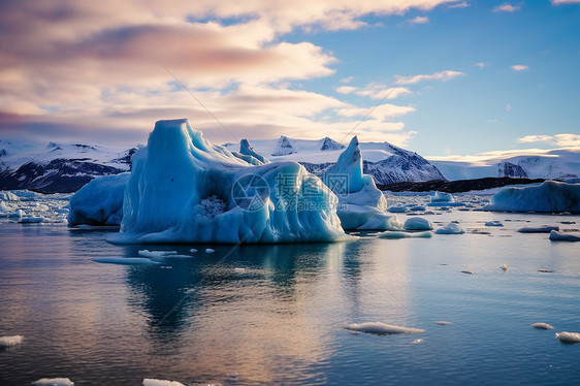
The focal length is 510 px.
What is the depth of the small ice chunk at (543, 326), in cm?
618.0
